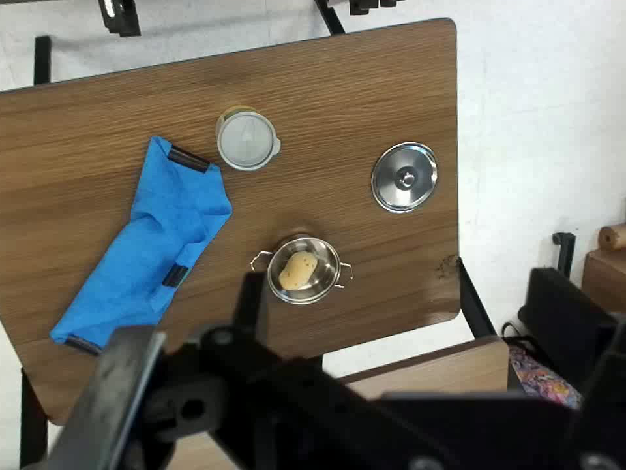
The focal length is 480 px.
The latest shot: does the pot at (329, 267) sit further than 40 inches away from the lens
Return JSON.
{"estimate": false}
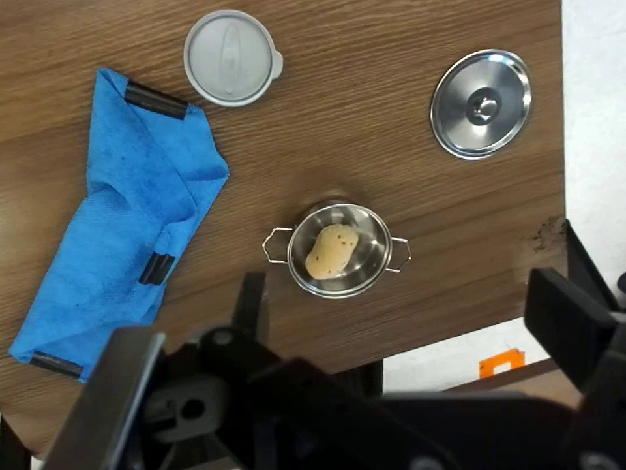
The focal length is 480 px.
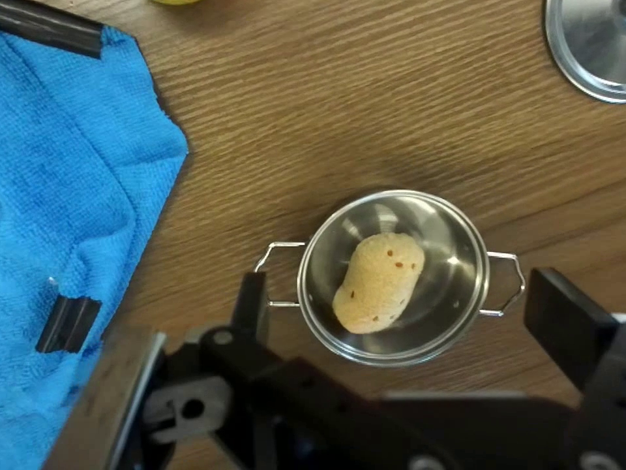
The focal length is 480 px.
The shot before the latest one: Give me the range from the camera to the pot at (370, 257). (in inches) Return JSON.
{"estimate_in": 19.1}
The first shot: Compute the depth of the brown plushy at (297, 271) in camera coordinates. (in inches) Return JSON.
{"estimate_in": 25.7}
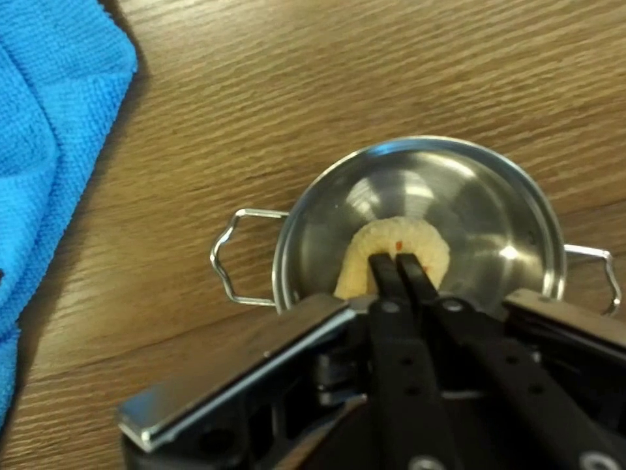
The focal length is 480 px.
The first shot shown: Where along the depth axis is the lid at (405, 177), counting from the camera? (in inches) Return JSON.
{"estimate_in": 25.7}
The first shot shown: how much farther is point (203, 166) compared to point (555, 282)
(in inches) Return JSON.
{"estimate_in": 17.5}
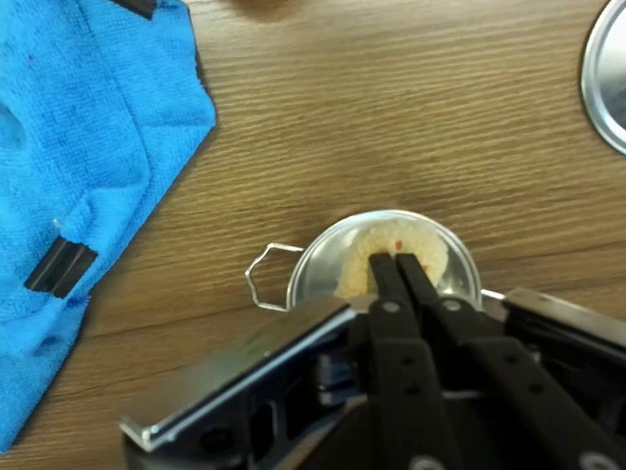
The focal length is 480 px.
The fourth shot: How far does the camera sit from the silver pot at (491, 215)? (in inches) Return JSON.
{"estimate_in": 7.1}
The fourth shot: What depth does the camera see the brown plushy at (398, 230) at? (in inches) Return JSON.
{"estimate_in": 7.1}
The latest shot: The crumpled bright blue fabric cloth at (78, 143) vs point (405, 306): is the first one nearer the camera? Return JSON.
{"estimate": false}
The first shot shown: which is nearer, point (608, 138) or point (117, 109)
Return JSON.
{"estimate": "point (117, 109)"}
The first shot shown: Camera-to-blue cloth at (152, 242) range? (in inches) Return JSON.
{"estimate_in": 22.8}
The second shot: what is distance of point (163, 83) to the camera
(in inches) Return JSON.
{"estimate_in": 15.9}
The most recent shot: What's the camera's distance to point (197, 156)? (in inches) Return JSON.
{"estimate_in": 10.6}
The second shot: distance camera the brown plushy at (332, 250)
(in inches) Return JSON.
{"estimate_in": 18.2}
